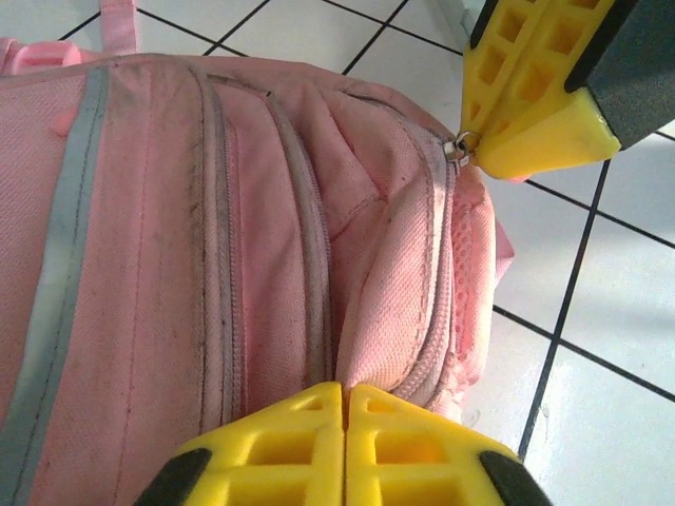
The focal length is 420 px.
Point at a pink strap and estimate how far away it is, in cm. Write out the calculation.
Position in the image: (113, 34)
Endpoints: (100, 27), (135, 27)
Size in the image = 135 - 100 = 35 px
Real size: about 2.7 cm
Distance from the camera = focal length * real size / size in the image = 420 * 2.7 / 35 = 32.4 cm
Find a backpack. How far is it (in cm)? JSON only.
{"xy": [235, 232], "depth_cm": 13.1}
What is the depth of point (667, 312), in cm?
24.1
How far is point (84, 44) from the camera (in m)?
0.314
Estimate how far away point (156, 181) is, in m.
0.137
